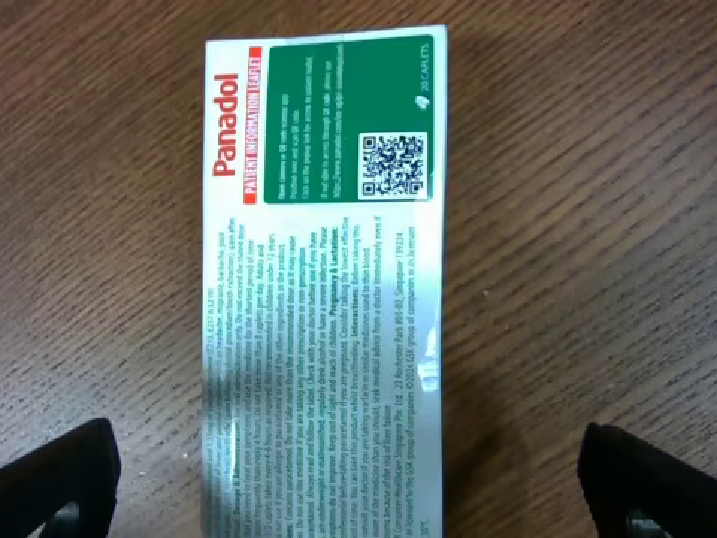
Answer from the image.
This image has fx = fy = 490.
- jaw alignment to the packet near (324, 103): 1 cm to the left, 6 cm up
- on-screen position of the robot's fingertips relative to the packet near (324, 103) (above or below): below
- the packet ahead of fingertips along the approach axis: 3 cm
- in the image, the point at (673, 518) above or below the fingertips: below
